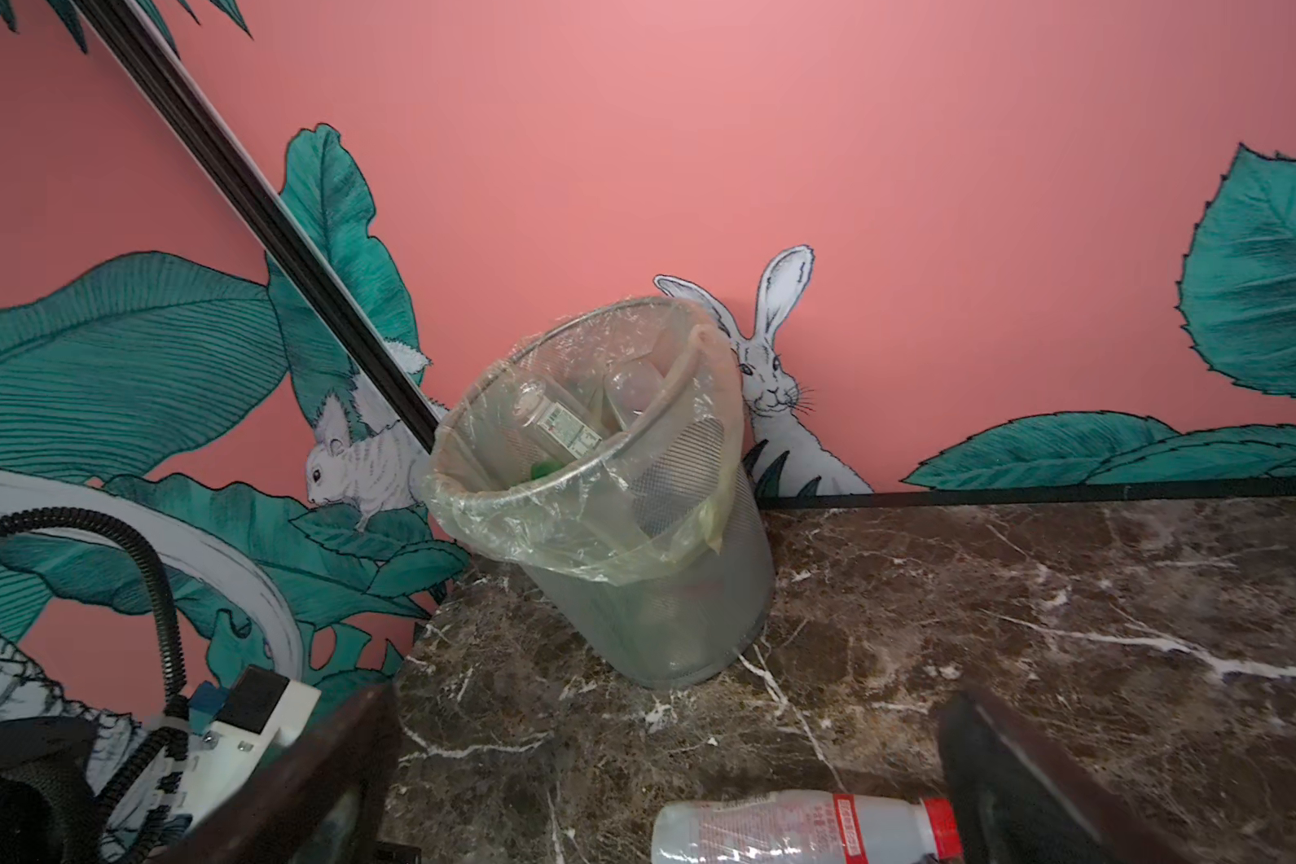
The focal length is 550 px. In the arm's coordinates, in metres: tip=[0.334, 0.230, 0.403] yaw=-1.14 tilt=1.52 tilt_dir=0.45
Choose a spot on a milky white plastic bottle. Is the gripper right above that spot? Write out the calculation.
Milky white plastic bottle: at (794, 829)
Spot straight below the gripper: below the picture
Gap right in the picture: about -0.043 m
Gap up in the picture: about 0.127 m
Picture right, in the arm's axes = (cos(yaw), sin(yaw)) = (cos(-1.14), sin(-1.14)) = (0.418, -0.909)
Picture up, in the arm's axes = (-sin(yaw), cos(yaw)) = (0.909, 0.418)
Move = gap right * picture right + gap up * picture up = -0.043 * (0.418, -0.909) + 0.127 * (0.909, 0.418) = (0.097, 0.092) m
Target = tip + move = (0.334, 0.230) + (0.097, 0.092) = (0.431, 0.322) m
Length of the move = sqrt(0.097^2 + 0.092^2) = 0.134 m
Lined up (within 0.02 m)? 0.134 >= 0.02, so no
